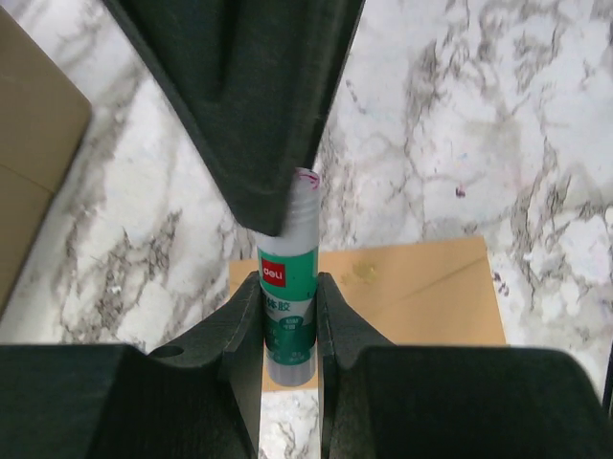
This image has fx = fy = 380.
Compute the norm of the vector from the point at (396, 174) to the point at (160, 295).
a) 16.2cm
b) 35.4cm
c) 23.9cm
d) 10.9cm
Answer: c
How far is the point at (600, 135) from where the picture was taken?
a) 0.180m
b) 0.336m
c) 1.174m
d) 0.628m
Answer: b
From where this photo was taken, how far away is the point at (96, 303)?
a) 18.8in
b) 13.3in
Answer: b
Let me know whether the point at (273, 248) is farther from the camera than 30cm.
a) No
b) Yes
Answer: a
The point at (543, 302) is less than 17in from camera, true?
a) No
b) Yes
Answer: b
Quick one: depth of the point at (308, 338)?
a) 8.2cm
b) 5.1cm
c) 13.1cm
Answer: c
